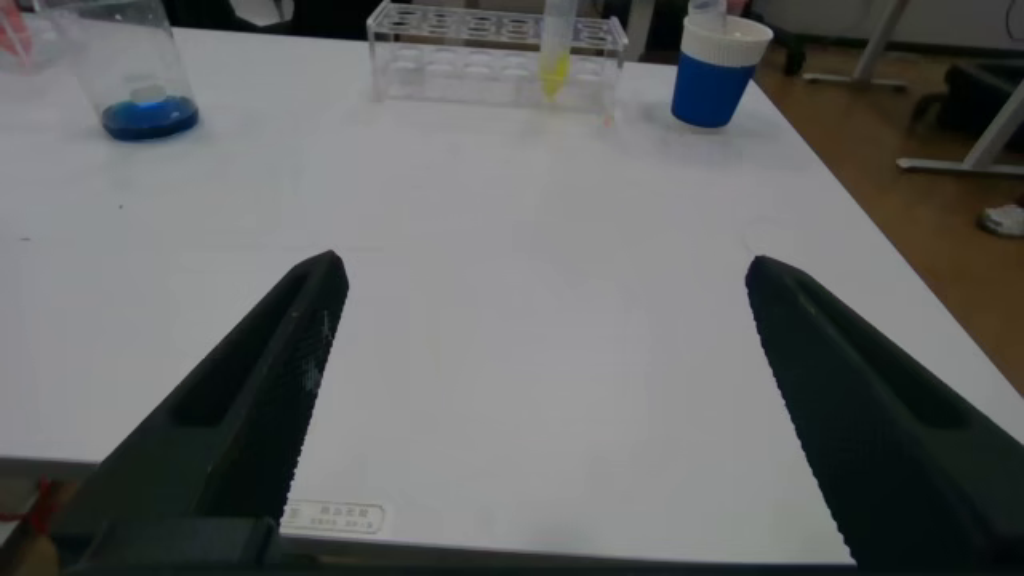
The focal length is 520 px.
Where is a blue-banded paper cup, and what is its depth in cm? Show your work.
Position in the image: (720, 56)
Opposite edges: (679, 65), (750, 77)
Apparent span = √((750 - 679)² + (77 - 65)²) = 72 px
Real span ≈ 6.3 cm
Distance = focal length × real span / apparent span = 520 × 6.3 / 72 = 45.5 cm
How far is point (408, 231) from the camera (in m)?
0.361
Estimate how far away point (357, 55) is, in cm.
59.4
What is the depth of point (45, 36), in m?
0.558
